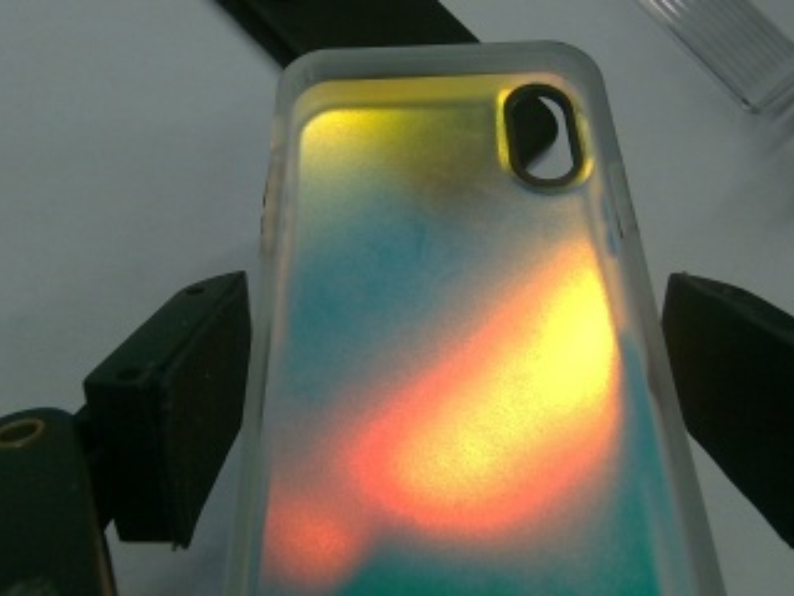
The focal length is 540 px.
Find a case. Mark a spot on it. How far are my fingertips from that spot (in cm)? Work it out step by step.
Where the fingertips would meet: pixel (447, 307), depth ≈ 11.2 cm
Case: pixel (457, 373), depth ≈ 8.5 cm
Ahead = object depth - fingertip depth = 8.5 - 11.2 = -2.7 cm
Right of the fingertips ≈ -0.1 cm
Down from the fingertips ≈ 1.0 cm
Straight-line distance = sqrt(ahead^2 + right^2 + down^2) = sqrt((-2.7)^2 + (-0.1)^2 + 1.0^2) = 2.9 cm
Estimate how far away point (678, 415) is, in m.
0.081
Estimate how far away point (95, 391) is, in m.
0.066
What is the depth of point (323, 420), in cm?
8.4
